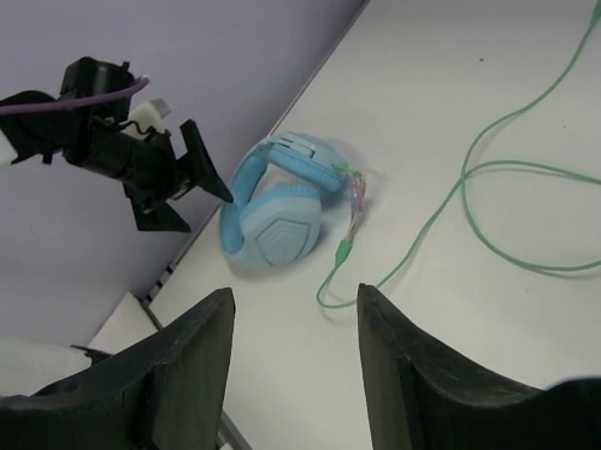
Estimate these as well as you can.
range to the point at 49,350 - 48.6 cm
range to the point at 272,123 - 86.6 cm
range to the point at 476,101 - 55.3 cm
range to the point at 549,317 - 38.4 cm
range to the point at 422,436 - 6.3 cm
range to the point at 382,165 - 59.7 cm
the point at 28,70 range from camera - 64.9 cm
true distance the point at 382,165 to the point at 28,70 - 49.1 cm
